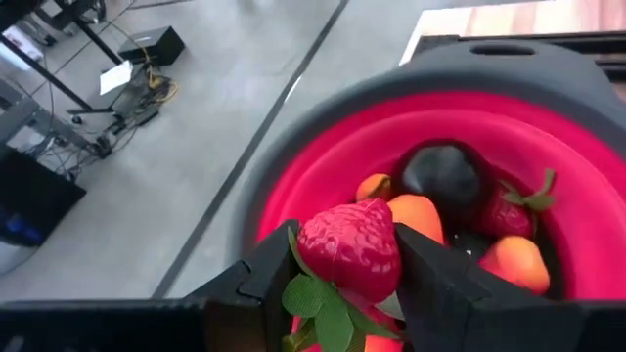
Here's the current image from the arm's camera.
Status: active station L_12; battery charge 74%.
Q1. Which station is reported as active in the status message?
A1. Station L_12

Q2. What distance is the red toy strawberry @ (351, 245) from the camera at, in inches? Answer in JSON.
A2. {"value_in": 3.3}

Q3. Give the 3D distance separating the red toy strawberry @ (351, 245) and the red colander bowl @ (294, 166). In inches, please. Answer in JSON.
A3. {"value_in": 4.8}

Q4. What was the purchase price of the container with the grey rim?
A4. The price of the container cannot be determined from the photo.

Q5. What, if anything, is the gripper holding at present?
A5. The gripper is holding a red strawberry with green leaves.

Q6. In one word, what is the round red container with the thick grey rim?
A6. Bowl

